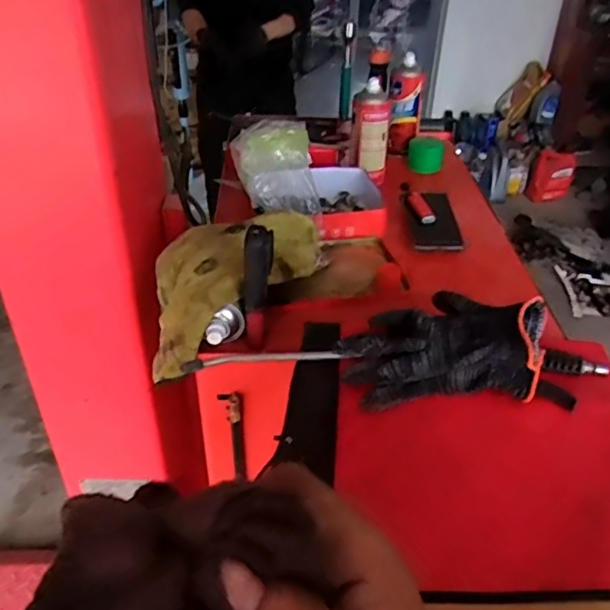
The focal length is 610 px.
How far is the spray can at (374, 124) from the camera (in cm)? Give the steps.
Edge pixels: (375, 76), (373, 180)
True size ≈ 17.5 cm
Size in the image = √((375 - 373)² + (180 - 76)²) = 104 px
Depth = focal length × true size / size in the image = 610 × 17.5 / 104 = 102.6 cm
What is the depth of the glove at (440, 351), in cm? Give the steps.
Edge pixels: (335, 349), (540, 338)
True size ≈ 20.2 cm
Size in the image = √((540 - 335)² + (349 - 338)²) = 205 px
Depth = focal length × true size / size in the image = 610 × 20.2 / 205 = 60.1 cm
